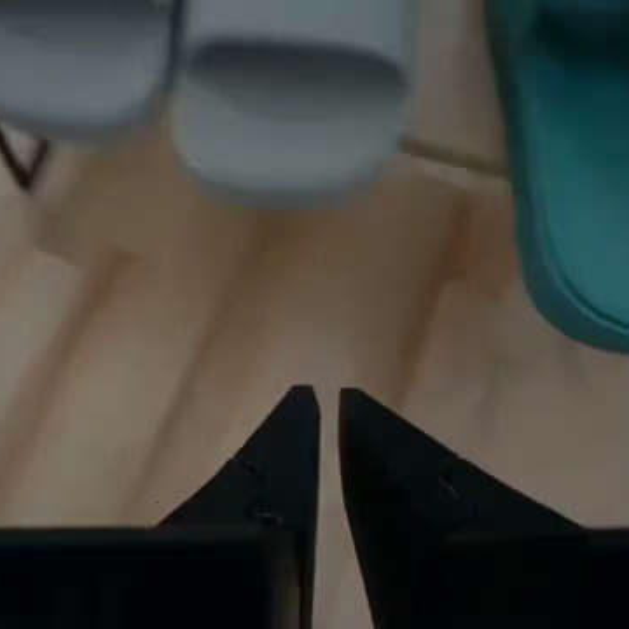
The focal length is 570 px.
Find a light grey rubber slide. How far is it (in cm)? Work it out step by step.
Location: (292, 98)
Opposite edges: (173, 103), (407, 103)
Apparent span = 407 - 173 = 234 px
True span ≈ 9.3 cm
Depth = focal length * true span / apparent span = 570 * 9.3 / 234 = 22.7 cm
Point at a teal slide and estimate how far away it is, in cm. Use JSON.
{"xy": [614, 67], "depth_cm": 25.6}
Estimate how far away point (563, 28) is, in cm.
25.7
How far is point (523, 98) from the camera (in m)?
0.248
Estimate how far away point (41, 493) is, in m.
0.338
